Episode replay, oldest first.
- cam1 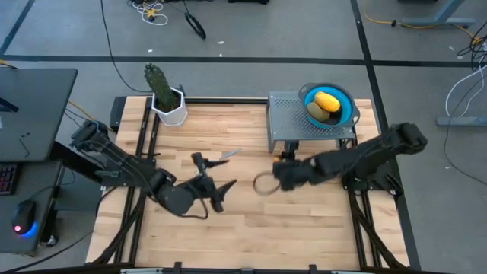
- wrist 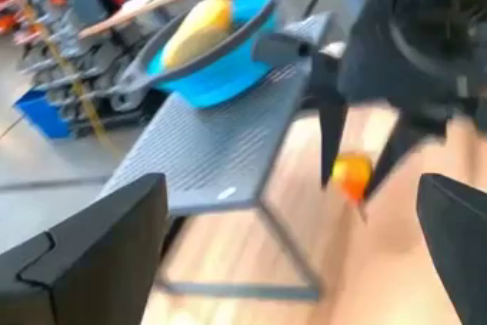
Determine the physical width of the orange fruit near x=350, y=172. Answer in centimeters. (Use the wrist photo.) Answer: I'd say 2.6 cm.
